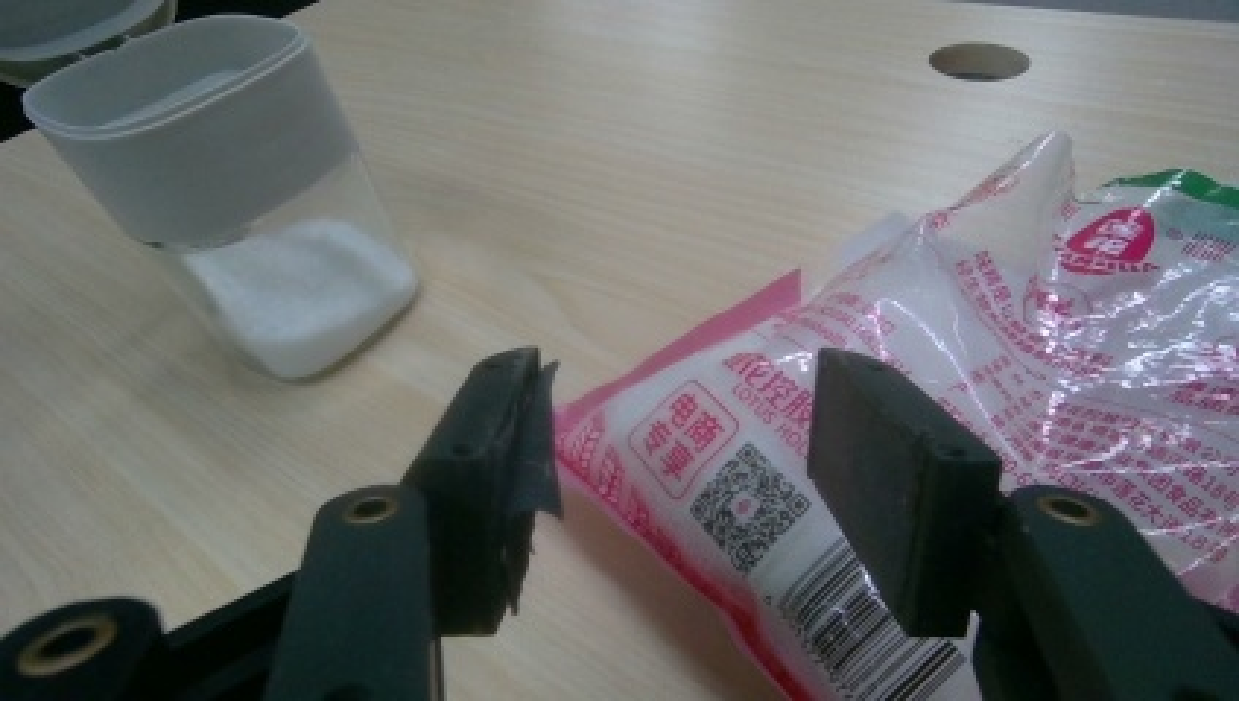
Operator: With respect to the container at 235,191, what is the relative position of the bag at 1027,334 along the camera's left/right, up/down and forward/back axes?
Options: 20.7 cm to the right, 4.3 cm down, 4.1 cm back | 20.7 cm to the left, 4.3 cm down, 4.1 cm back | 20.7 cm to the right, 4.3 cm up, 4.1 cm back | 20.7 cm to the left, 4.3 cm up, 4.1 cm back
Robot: 20.7 cm to the right, 4.3 cm down, 4.1 cm back
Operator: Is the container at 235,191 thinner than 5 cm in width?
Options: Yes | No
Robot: No
